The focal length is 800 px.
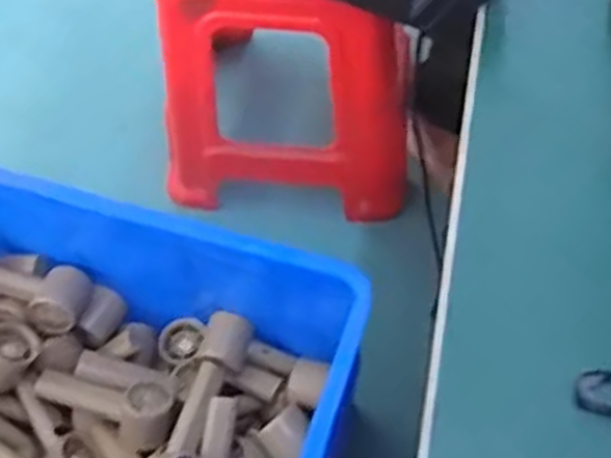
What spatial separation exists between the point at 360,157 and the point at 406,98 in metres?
0.128

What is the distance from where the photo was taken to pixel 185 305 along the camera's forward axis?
1.038 meters

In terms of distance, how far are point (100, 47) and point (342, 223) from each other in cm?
60.6

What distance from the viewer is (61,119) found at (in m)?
1.429

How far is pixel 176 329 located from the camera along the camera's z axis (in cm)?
101.8

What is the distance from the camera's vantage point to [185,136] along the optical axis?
111.8cm

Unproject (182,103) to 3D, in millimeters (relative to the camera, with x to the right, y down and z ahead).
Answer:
(-161, -167, 1061)

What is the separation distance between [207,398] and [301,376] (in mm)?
108

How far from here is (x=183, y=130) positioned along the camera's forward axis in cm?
110.1

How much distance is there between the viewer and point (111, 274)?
3.339 ft

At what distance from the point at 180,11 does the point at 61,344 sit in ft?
1.364

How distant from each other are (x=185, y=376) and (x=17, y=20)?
34.05 inches

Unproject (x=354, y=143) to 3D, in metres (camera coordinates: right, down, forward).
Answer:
(0.067, -0.117, 1.084)

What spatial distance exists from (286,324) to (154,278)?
0.170 metres

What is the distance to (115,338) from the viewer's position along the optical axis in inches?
39.09

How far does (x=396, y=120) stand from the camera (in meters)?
1.029

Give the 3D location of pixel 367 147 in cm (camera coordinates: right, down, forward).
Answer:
(8.4, -11.1, 107.8)

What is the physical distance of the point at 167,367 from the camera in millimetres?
1025
